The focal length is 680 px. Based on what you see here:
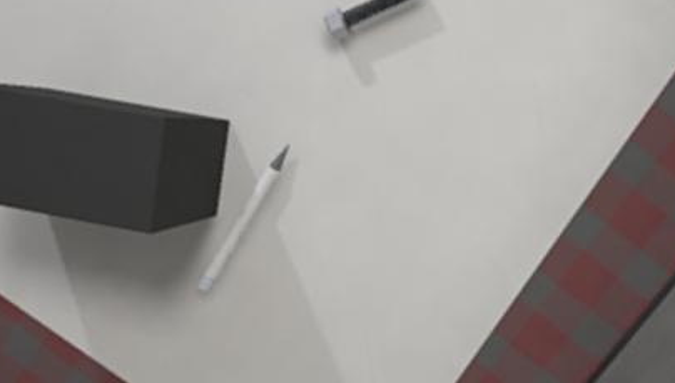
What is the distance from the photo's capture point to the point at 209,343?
44.7 centimetres

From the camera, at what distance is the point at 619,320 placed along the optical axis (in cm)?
38.0

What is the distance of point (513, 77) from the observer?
0.385m

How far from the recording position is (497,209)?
394 mm

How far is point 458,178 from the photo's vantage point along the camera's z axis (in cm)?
39.8

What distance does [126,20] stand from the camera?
0.443 metres

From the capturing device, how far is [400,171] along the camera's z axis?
16.02 inches

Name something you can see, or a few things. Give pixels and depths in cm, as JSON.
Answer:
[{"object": "bolt", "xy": [368, 9], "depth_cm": 39.2}, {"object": "pen", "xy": [243, 223], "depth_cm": 42.6}, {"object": "box", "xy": [79, 156], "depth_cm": 37.0}]

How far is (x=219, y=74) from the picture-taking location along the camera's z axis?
43.1 centimetres
